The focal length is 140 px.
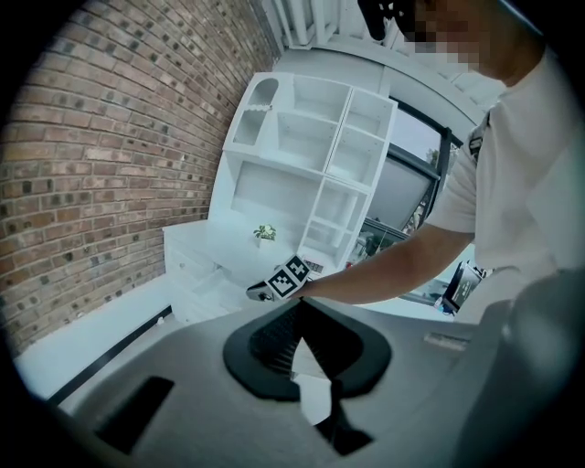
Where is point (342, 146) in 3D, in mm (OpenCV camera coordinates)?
(341, -616, 879)

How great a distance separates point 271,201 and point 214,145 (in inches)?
24.30

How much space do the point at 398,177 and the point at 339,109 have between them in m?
0.98

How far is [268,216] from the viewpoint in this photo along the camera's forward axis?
112.1 cm

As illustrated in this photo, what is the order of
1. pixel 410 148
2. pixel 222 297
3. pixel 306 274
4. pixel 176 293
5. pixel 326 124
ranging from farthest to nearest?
1. pixel 410 148
2. pixel 326 124
3. pixel 222 297
4. pixel 176 293
5. pixel 306 274

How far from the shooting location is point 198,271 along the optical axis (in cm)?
58.5

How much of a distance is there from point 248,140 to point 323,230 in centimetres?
90.9

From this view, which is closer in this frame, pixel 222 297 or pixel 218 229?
pixel 222 297

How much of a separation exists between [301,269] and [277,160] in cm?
71.1

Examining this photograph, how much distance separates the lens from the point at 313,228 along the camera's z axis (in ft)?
3.61

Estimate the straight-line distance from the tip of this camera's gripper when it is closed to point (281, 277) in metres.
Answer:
0.19

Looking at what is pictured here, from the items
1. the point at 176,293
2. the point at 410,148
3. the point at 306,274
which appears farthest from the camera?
the point at 410,148

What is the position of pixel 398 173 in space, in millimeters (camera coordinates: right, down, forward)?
(1125, -642, 1240)

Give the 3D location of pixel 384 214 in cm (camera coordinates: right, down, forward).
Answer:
(104.4, -20.4, 144.9)

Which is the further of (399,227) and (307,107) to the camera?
(399,227)

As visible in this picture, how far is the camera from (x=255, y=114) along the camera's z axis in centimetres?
74.8

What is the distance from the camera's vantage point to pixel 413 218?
1.39m

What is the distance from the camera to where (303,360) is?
32.2 cm

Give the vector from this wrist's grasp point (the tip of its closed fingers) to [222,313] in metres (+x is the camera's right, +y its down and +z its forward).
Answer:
(-0.226, 0.192, 0.243)

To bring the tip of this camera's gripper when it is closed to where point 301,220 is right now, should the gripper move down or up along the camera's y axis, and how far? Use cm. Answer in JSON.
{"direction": "up", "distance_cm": 14.1}

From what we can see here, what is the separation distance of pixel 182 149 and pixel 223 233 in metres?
0.59

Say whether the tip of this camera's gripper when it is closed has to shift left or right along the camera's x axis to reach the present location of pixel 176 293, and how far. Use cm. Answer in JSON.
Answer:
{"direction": "left", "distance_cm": 42.2}

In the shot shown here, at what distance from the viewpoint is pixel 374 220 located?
1362 mm

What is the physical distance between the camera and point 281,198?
1.08 meters

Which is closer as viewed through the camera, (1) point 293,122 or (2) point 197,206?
(1) point 293,122

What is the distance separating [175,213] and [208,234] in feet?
1.06

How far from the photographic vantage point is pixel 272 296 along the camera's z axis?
33.3 cm
